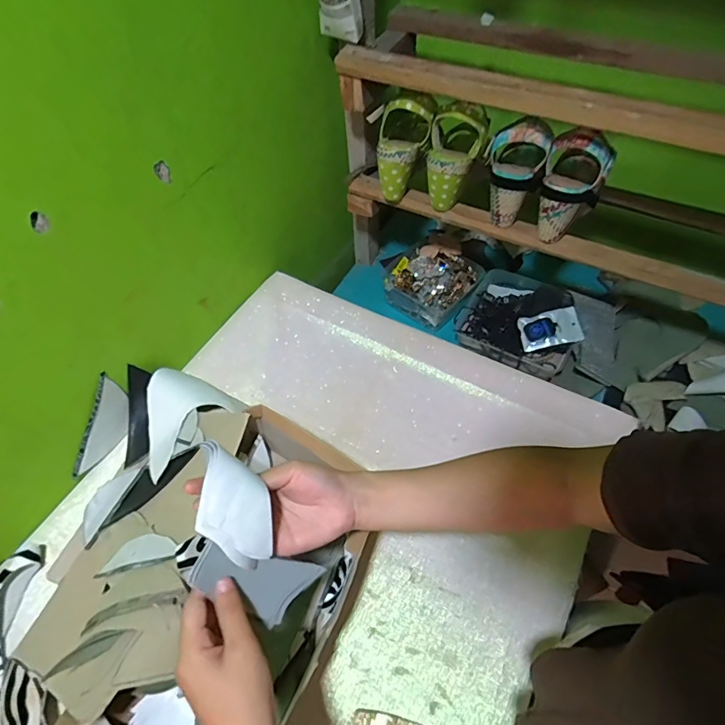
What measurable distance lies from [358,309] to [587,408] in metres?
0.370

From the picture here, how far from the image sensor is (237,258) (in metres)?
0.740

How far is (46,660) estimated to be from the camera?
45.8 centimetres

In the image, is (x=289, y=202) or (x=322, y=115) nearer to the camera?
(x=322, y=115)

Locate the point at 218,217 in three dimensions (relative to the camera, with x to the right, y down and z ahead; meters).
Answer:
(-0.210, -0.211, 0.651)

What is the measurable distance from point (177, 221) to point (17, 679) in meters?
0.539

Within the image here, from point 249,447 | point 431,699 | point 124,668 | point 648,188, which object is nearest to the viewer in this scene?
point 124,668

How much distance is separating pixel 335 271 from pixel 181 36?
55.1cm

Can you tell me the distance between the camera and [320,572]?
400 millimetres

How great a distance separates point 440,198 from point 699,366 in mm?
526

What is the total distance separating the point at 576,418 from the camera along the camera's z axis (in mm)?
618

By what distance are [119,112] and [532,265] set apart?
0.816 meters

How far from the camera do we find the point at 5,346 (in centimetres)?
44.2

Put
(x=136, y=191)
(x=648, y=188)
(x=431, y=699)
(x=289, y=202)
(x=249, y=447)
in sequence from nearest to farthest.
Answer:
(x=431, y=699), (x=136, y=191), (x=249, y=447), (x=648, y=188), (x=289, y=202)

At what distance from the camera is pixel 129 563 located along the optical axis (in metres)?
0.477

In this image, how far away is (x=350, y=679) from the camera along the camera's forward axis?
473 millimetres

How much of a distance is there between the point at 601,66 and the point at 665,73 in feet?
0.265

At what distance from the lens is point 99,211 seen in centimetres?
47.4

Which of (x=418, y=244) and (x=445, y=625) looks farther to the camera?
(x=418, y=244)

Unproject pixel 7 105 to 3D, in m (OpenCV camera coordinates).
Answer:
(-0.294, -0.213, 0.372)

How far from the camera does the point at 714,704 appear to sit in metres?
0.200

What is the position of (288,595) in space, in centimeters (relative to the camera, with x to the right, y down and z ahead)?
(-6.2, 19.7, 37.9)

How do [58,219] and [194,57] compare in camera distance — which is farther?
[194,57]
